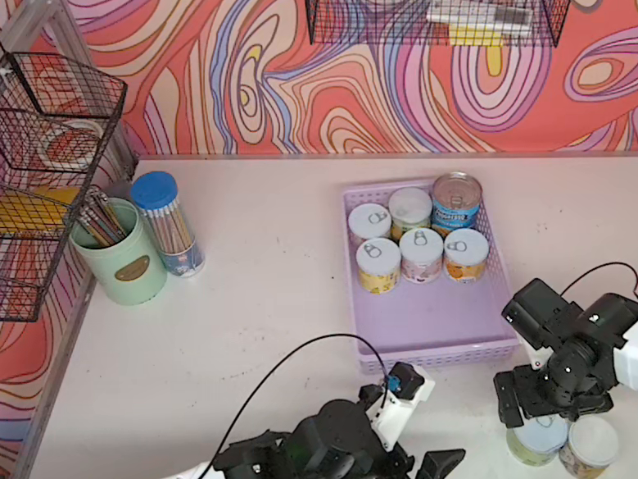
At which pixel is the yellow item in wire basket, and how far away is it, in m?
(38, 211), 0.725 m
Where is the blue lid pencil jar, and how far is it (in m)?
(156, 196), 0.901 m
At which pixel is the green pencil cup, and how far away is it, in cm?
(110, 238), 93.7 cm
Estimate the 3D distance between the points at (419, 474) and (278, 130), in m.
0.760
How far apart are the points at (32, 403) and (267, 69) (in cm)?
67.8
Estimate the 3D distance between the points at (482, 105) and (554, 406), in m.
0.635
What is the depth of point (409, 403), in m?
0.660
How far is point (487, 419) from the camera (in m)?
0.886
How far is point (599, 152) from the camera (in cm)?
127.0
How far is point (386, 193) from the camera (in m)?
1.073
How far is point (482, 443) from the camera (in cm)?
87.8
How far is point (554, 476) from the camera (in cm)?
84.3
